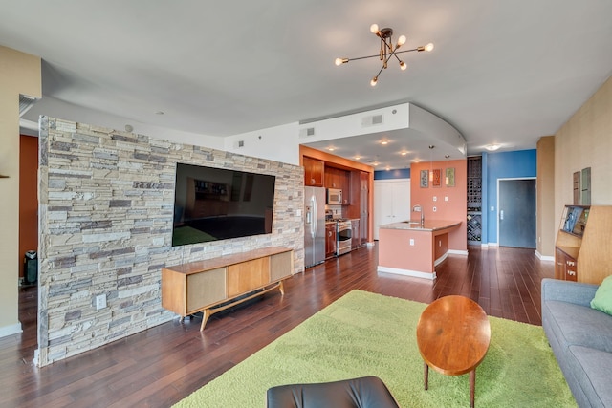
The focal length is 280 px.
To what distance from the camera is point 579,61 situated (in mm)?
3070

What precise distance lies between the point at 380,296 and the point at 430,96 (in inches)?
117

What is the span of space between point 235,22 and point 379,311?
342 centimetres

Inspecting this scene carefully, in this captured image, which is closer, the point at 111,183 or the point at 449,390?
the point at 449,390

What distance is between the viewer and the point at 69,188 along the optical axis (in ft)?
8.12

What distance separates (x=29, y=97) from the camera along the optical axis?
303 cm

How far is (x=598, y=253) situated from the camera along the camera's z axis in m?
2.96

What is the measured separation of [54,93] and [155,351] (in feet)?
13.4

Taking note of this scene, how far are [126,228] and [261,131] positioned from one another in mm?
4007

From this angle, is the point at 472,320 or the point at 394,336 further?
the point at 394,336

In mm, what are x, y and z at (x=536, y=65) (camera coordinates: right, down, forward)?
(2605, -1564, 3148)

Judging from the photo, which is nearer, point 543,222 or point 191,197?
point 191,197

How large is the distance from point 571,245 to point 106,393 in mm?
5615

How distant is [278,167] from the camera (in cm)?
488

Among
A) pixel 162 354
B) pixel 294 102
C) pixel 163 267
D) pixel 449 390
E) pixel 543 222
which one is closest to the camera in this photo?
pixel 449 390

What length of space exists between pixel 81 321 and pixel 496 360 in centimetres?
367

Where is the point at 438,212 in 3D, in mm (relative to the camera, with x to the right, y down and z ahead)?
(3680, 239, 7754)

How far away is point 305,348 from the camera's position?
257 centimetres

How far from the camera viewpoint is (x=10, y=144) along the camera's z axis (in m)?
2.89

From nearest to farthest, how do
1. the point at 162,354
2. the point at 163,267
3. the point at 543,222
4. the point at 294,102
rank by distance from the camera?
the point at 162,354 → the point at 163,267 → the point at 294,102 → the point at 543,222

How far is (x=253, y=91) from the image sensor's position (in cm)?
397

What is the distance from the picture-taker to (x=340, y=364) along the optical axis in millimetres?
2314

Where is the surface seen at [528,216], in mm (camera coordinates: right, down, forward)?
(6321, 353, 7934)
